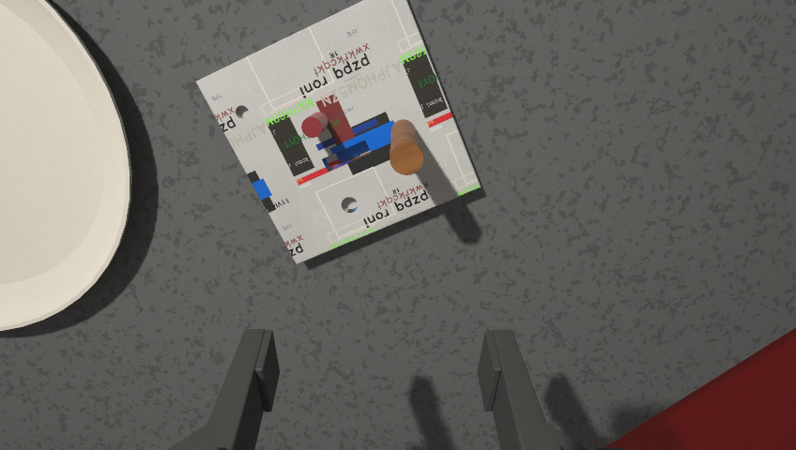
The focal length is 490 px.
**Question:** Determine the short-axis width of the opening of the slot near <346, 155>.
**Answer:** Approximately 0.7 cm

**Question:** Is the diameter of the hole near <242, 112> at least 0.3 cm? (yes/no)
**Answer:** Yes

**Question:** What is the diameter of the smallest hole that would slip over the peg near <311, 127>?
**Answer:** Approximately 0.9 cm

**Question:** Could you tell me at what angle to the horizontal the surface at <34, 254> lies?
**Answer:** Approximately 0 degrees

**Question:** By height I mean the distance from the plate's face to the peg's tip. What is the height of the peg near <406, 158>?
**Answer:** Approximately 6.9 cm

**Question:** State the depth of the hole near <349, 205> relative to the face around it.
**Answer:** Approximately 0.7 cm

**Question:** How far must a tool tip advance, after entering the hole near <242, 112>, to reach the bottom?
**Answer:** Approximately 0.5 cm

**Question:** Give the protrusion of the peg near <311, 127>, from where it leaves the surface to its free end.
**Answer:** Approximately 2.1 cm

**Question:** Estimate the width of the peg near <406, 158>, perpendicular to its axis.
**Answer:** Approximately 1.2 cm

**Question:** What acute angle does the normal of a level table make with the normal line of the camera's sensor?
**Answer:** Approximately 19 degrees

